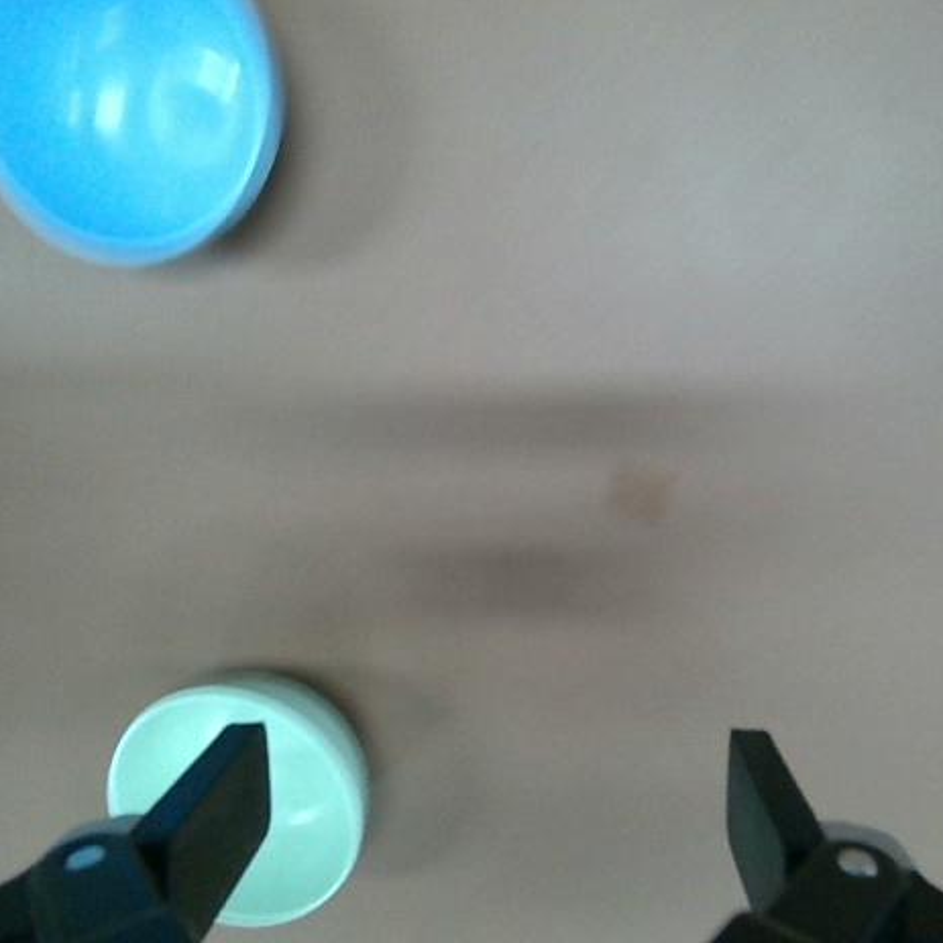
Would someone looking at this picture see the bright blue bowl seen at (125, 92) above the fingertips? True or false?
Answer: True.
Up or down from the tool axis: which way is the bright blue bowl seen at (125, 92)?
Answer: Move the gripper up.
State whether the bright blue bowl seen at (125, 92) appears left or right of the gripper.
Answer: My answer: left.
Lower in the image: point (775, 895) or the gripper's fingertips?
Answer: Point (775, 895) is lower in the image.
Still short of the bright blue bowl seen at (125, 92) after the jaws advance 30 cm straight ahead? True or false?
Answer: false
